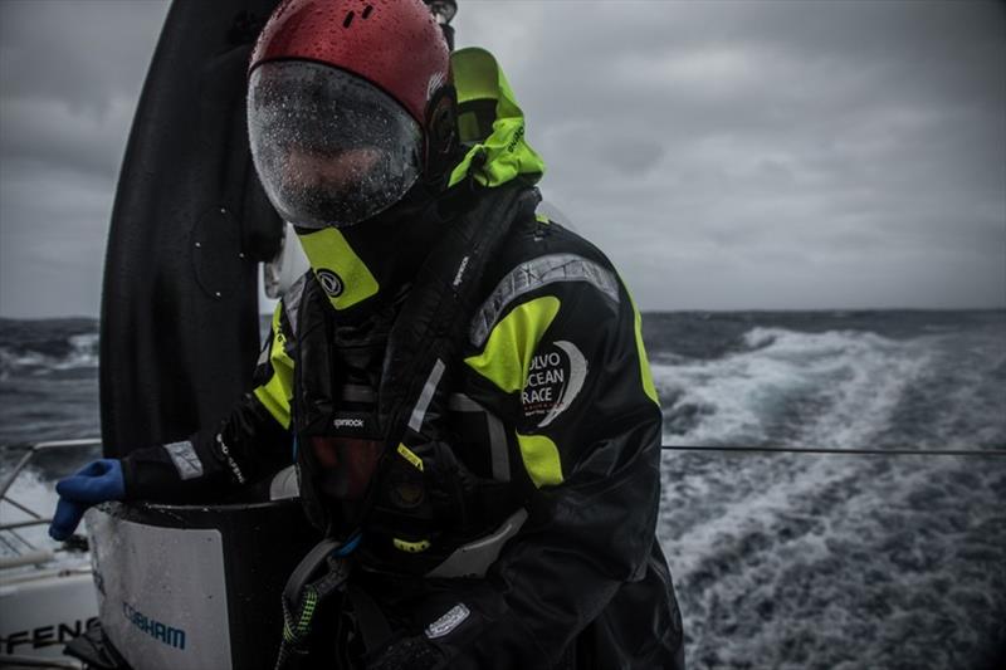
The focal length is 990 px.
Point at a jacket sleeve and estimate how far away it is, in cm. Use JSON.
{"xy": [566, 473], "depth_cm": 118.9}
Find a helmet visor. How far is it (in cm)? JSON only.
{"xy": [328, 143], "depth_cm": 125.9}
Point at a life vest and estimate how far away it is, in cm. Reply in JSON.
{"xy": [397, 401], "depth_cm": 124.7}
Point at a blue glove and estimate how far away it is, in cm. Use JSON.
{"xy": [86, 494], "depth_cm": 151.2}
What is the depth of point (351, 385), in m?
1.349
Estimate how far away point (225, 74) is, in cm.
221.1
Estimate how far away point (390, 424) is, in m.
1.248
